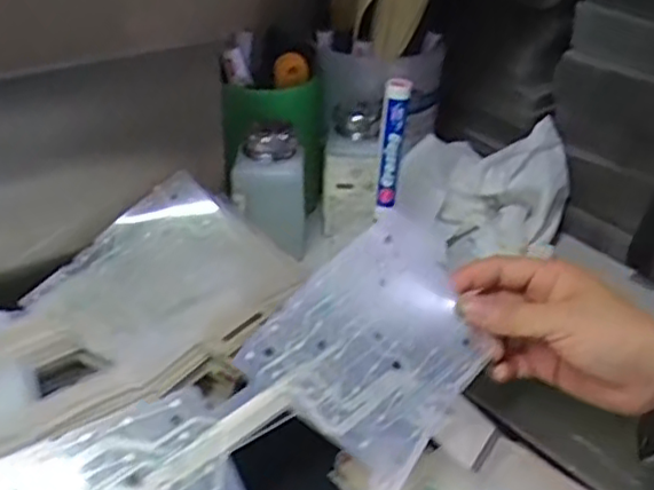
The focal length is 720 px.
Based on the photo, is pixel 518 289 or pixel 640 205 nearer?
pixel 518 289

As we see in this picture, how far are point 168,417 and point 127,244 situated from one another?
0.596 feet

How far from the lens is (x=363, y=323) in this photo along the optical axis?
386 millimetres

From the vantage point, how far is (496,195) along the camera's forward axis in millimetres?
597

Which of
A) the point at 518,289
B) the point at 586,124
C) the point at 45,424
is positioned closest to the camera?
the point at 45,424

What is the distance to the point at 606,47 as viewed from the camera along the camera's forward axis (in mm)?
516

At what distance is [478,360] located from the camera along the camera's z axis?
403 mm

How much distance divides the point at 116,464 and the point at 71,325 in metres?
0.150

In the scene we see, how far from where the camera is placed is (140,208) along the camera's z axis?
0.493 metres

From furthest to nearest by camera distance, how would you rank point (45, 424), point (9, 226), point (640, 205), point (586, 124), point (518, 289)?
point (586, 124) → point (640, 205) → point (9, 226) → point (518, 289) → point (45, 424)

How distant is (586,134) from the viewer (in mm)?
617

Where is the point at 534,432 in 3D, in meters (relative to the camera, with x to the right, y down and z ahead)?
(0.120, 0.109, 0.413)

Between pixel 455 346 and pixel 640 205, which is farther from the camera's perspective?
pixel 640 205

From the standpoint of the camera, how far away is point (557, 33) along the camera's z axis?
54.8 cm

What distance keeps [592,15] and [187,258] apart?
13.00 inches

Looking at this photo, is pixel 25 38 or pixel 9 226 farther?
pixel 25 38

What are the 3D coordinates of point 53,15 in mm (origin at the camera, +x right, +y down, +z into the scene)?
(-222, -187, 602)

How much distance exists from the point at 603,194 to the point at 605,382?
220 mm

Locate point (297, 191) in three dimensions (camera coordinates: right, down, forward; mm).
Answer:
(-22, -40, 550)

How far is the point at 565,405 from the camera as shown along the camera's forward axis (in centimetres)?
41.9

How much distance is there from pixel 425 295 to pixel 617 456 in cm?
13.9

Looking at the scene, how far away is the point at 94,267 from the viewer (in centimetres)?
47.0

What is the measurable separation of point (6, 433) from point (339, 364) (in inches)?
6.52
